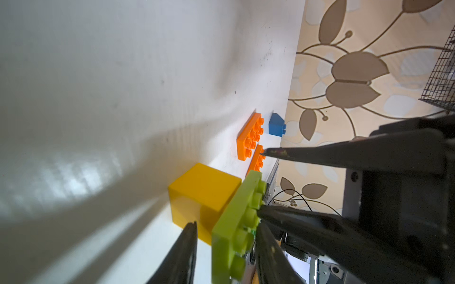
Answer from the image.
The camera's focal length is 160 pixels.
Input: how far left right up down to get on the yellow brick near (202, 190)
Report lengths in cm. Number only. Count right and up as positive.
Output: -1.5, +1.9
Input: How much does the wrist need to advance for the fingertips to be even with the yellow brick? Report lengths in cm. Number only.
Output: 1.1
